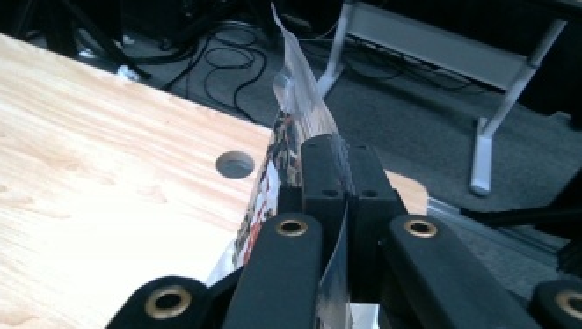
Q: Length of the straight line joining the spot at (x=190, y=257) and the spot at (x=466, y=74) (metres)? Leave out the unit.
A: 1.42
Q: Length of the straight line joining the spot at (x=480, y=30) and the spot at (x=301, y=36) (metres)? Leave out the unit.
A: 0.84
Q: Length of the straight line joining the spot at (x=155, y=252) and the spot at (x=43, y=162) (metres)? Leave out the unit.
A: 0.19
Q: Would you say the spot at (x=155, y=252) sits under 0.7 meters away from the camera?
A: yes
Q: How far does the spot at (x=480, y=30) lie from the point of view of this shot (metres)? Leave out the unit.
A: 1.41
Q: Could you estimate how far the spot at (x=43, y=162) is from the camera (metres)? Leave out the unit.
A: 0.46
